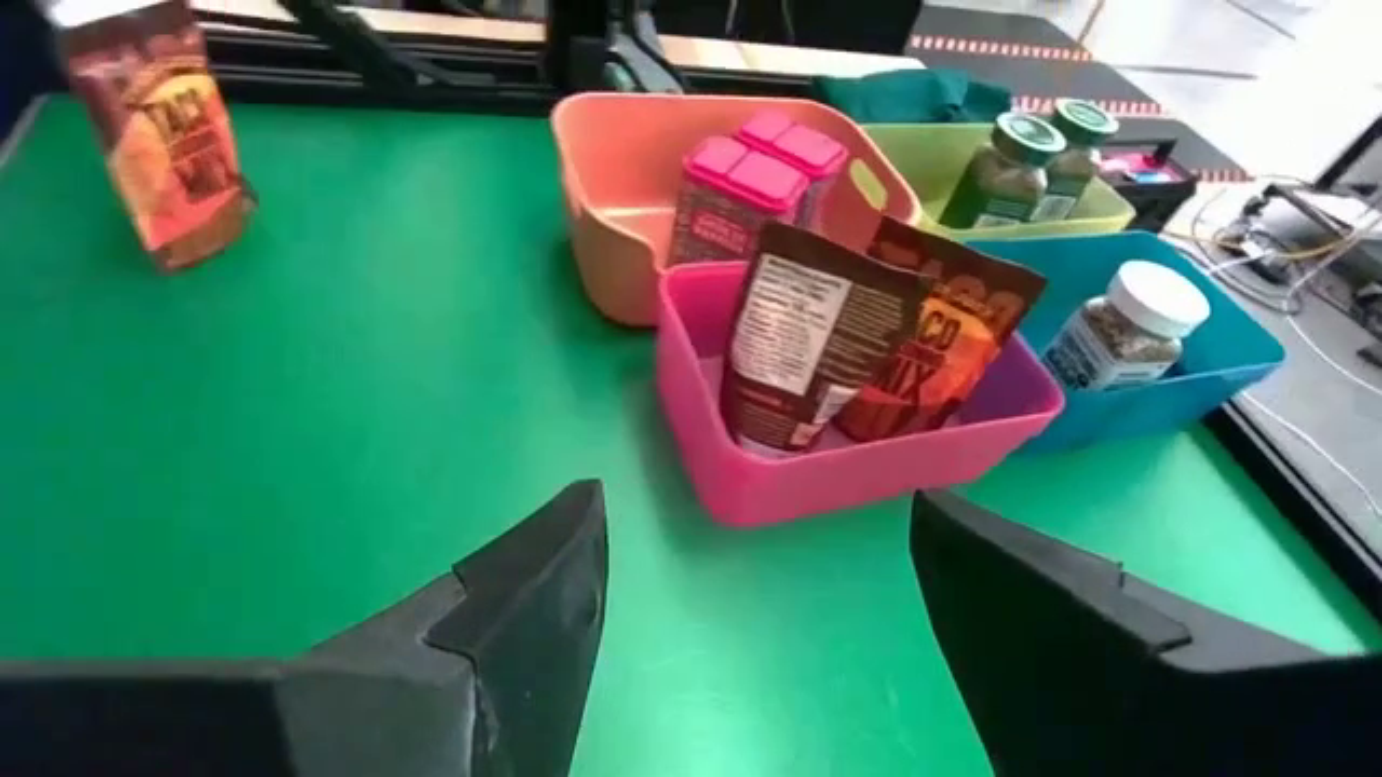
**left or right: which way does the blue tray @ (1130, 409) go to reach the packet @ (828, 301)?**
Left.

**Within the camera frame, is the pink tray @ (756, 493) situated up or down from the packet?**
Down.

**Which direction, right or left, gets the white-capped jar over to the pink tray @ (756, 493)?**
Left.

**Compared with 10 cm, is the white-capped jar narrower? Answer yes or no.**
Yes.

**If the robot picked up the pink tray @ (756, 493) and carried it over to the white-capped jar, would it move up or down in the image?**
Up.

